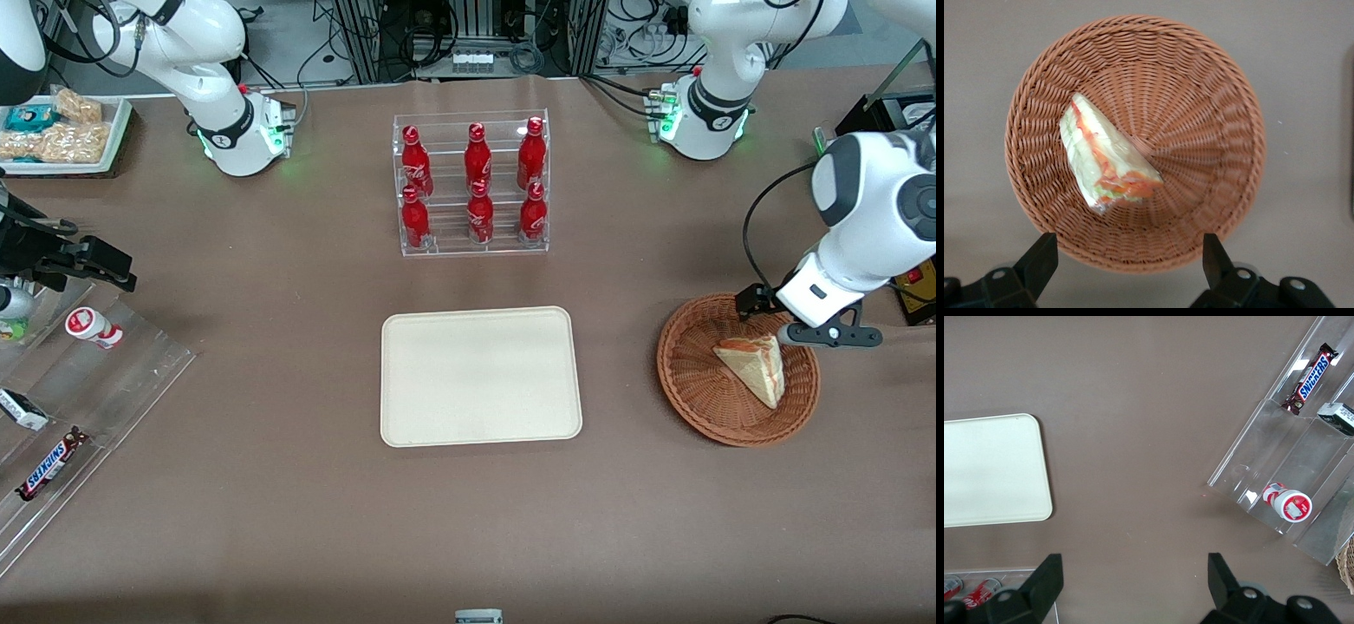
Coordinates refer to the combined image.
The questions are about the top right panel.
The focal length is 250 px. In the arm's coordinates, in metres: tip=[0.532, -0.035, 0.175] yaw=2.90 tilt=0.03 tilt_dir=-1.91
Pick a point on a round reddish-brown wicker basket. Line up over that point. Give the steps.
Round reddish-brown wicker basket: pixel (1200, 128)
Where the gripper would land: (1137, 198)
Gap right in the picture ≈ 0.077 m
Gap up in the picture ≈ 0.066 m
Picture right, in the arm's axes = (cos(yaw), sin(yaw)) = (cos(2.90), sin(2.90)) = (-0.971, 0.239)
Picture up, in the arm's axes = (-sin(yaw), cos(yaw)) = (-0.239, -0.971)
Move = gap right · picture right + gap up · picture up = 0.077 · (-0.971, 0.239) + 0.066 · (-0.239, -0.971) = (-0.091, -0.046) m
New position = tip + move = (0.532, -0.035) + (-0.091, -0.046) = (0.441, -0.081) m
Distance to move = √((-0.091)² + (-0.046)²) = 0.102 m
Already lined up (within 0.02 m)? 0.102 ≥ 0.02, so no
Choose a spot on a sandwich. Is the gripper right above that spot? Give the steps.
Sandwich: pixel (1108, 156)
Where the gripper would land: (1137, 198)
Gap right in the picture ≈ -0.025 m
Gap up in the picture ≈ 0.044 m
Picture right, in the arm's axes = (cos(yaw), sin(yaw)) = (cos(2.90), sin(2.90)) = (-0.971, 0.239)
Picture up, in the arm's axes = (-sin(yaw), cos(yaw)) = (-0.239, -0.971)
Move = gap right · picture right + gap up · picture up = -0.025 · (-0.971, 0.239) + 0.044 · (-0.239, -0.971) = (0.014, -0.049) m
New position = tip + move = (0.532, -0.035) + (0.014, -0.049) = (0.546, -0.084) m
Distance to move = √(0.014² + (-0.049)²) = 0.051 m
Lined up (within 0.02 m)? 0.051 ≥ 0.02, so no
